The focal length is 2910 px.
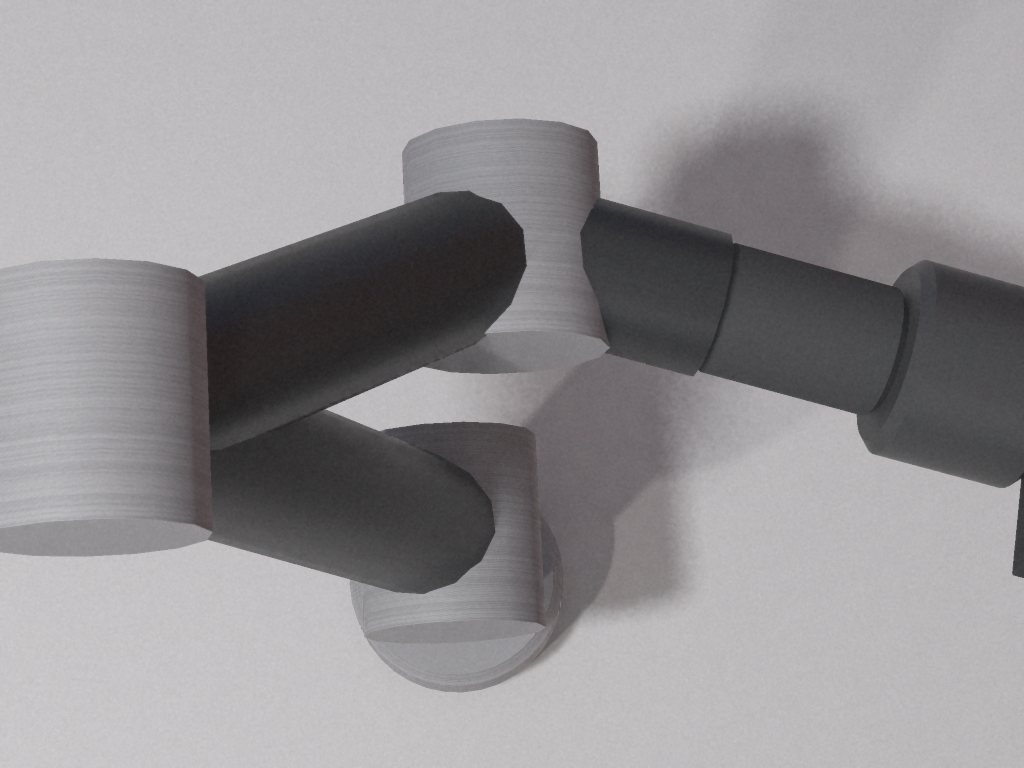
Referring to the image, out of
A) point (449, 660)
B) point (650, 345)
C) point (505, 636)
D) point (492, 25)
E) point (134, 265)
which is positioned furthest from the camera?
point (492, 25)

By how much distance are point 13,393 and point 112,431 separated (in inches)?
1.13

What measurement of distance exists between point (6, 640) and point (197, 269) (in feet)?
0.558

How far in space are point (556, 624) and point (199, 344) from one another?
1.358ft

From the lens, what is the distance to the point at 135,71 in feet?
3.996

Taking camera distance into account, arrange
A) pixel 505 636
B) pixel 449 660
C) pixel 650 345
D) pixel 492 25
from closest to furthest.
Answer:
pixel 650 345 → pixel 505 636 → pixel 449 660 → pixel 492 25

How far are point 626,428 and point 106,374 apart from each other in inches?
17.95

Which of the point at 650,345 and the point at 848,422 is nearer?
the point at 650,345

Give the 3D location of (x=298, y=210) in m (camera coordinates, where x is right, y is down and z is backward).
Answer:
(-0.088, -0.072, -1.206)

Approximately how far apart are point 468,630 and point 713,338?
0.512 ft

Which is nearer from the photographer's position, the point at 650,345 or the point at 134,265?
the point at 134,265

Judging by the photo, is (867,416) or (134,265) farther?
(867,416)

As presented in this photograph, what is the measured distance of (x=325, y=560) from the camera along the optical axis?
3.000 feet

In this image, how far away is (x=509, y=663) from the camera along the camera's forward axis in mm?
1134

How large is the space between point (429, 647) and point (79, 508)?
399 mm

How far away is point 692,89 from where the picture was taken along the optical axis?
121.6 centimetres

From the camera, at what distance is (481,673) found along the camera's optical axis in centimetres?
113.3

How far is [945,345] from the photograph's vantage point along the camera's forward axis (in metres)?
0.934

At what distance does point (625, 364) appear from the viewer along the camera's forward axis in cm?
119.2

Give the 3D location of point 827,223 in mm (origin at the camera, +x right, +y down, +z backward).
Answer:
(130, -66, -1204)

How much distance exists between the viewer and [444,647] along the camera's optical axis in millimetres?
1134

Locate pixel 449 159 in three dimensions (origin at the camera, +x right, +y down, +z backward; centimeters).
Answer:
(-2.0, -7.1, -92.6)

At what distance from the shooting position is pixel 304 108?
1215 millimetres
